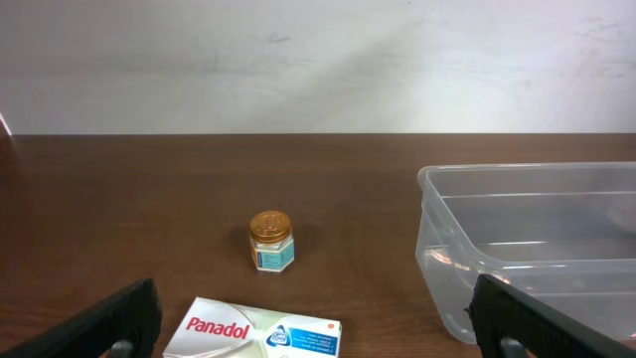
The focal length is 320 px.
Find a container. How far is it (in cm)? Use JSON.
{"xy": [527, 223], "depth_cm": 35.1}
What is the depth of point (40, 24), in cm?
52.5
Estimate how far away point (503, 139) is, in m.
0.616
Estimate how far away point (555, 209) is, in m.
0.343
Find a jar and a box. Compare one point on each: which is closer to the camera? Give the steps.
Jar: pixel (270, 224), depth: about 30.9 cm
Box: pixel (226, 329), depth: about 23.8 cm
Comparison: 23.8 < 30.9
Answer: box
